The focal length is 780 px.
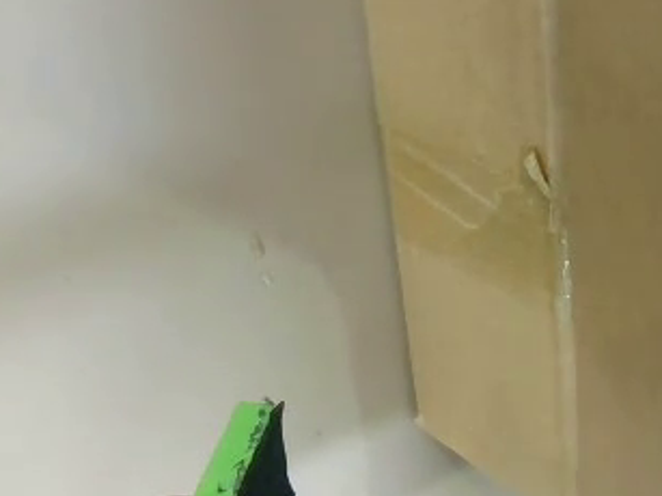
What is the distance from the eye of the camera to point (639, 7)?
126 mm

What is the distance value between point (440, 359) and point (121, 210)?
138mm

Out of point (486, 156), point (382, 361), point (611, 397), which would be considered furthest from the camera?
point (382, 361)

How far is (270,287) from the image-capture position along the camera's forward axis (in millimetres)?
303

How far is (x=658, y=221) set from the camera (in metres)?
0.131

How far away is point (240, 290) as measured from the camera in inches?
11.65

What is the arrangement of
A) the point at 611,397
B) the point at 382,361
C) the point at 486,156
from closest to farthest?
the point at 611,397 < the point at 486,156 < the point at 382,361

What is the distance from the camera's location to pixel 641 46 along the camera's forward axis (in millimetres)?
129

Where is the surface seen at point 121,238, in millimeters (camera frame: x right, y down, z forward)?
(-74, -4, 269)

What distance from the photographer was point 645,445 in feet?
0.476

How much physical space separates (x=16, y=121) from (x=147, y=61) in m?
0.051

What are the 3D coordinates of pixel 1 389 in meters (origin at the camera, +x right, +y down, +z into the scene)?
(-0.115, 0.047, 0.251)

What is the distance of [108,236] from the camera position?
0.872 feet

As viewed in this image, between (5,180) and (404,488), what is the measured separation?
0.742ft

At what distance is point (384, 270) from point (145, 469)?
0.423ft

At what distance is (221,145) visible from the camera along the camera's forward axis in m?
0.284

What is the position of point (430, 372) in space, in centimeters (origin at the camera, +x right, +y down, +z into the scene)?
(4.2, 5.3, 32.7)

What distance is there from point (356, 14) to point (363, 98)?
0.034 m

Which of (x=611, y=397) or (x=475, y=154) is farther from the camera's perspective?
(x=475, y=154)

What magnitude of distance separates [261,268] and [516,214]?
10.9cm

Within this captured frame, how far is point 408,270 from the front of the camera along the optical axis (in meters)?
0.321

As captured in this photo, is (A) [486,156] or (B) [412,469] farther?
(B) [412,469]
